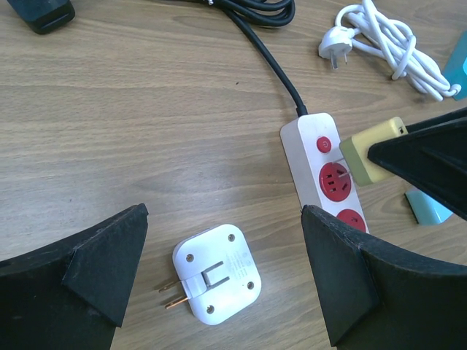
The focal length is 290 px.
> To look directly at the strip near 311,131, should a person facing the camera head-on turn left or right?
Left
> Does the strip near 311,131 come after or before the image centre in a left-to-right scan?
After
> Measured horizontally, which side edge of the photo is a longer distance from the plug near 356,155: right or left?
Left
> Moving sideways at a steady speed, the plug near 356,155 would exit the picture quickest by heading which way, right or left?
Right
